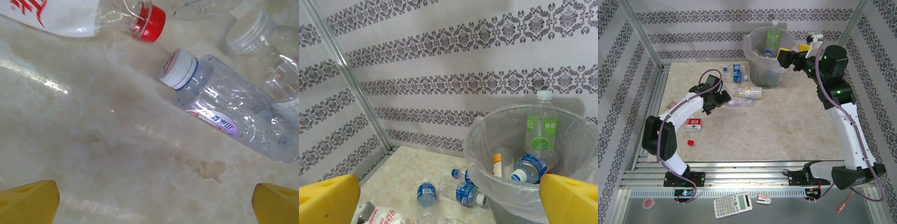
lateral offset of the red-capped bottle at (x=97, y=15) from the gripper fingers? No need to be exact. Answer: Left 0.04 m
to point at the ribbed-cap bottle at (x=276, y=64) how must the gripper move in left right and up down
No need to be exact. Answer: Right 0.12 m, then up 0.04 m
Where is the red-capped bottle at (x=97, y=15) vertically relative to where my hand is pointing, in the wrist camera image? No need to be exact. Answer: Up 0.08 m
If the gripper moves 0.057 m in the direction it points, is it still short of the ribbed-cap bottle at (x=276, y=64), or not? Answer: Yes
How far is the red-capped bottle at (x=97, y=15) beyond where the jaws currently end, along the gripper axis? No need to be exact. Answer: ~0.09 m
